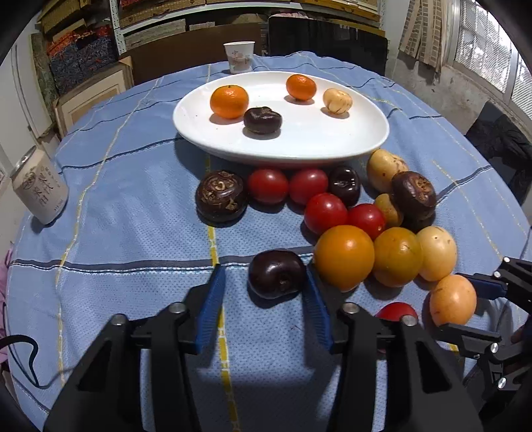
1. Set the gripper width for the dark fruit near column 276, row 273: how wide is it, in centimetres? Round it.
Close to 3 centimetres.
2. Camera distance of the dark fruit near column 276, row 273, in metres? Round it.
0.10 metres from the camera.
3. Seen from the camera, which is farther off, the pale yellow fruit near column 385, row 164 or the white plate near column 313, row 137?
The white plate is deeper.
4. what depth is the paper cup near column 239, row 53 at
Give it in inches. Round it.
14 inches or so.
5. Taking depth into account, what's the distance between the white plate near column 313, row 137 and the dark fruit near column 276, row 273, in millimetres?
I'd say 163 millimetres.
